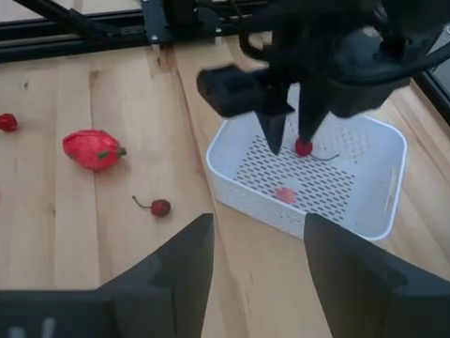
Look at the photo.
**Question:** Pushing the red fruit at pixel x=94, y=149 rightward: does that bring it nearer the image centre?
**Answer:** Yes

**Question:** Counting objects from the left edge of the photo, would the red fruit at pixel x=94, y=149 be counted before the red cherry at pixel x=300, y=151?
**Answer:** Yes

**Question:** Measured horizontally, which side edge of the photo is a shorter distance from the basket at pixel x=346, y=187: left or right?
**Answer:** Right

